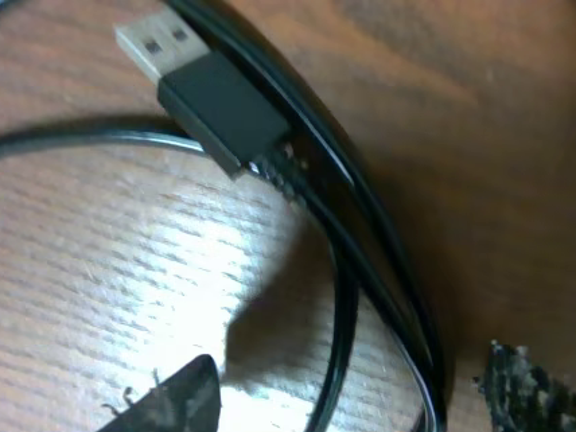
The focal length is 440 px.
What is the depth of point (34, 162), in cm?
9.5
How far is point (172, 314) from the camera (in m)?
0.100
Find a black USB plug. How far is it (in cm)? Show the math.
Location: (218, 106)
Opposite edges: (169, 114), (226, 58)
Apparent size = sqrt((226 - 169)**2 + (114 - 58)**2) = 80 px
Physical size ~ 1.5 cm
Distance from the camera = focal length * physical size / apparent size = 440 * 1.5 / 80 = 8.2 cm
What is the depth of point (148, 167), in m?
0.093
